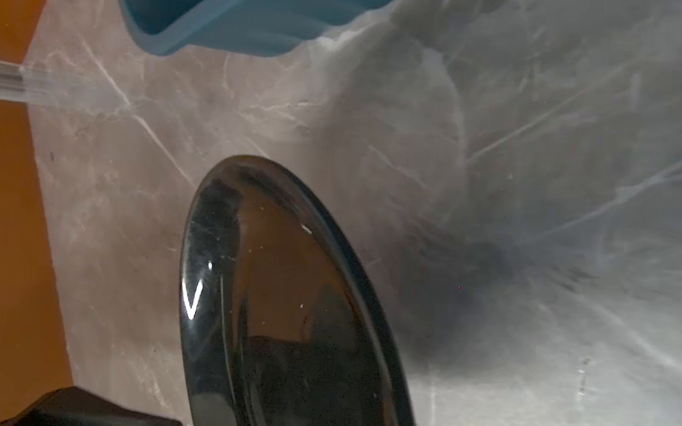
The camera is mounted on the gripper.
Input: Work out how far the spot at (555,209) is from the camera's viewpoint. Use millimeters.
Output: ~142 mm
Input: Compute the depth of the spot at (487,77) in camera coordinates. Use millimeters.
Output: ~162 mm
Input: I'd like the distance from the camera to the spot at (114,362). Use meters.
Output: ~0.53 m
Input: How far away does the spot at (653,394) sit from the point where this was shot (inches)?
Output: ~5 in
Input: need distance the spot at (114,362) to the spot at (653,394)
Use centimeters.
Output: ~57 cm
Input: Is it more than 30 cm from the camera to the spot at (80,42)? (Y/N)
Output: Y
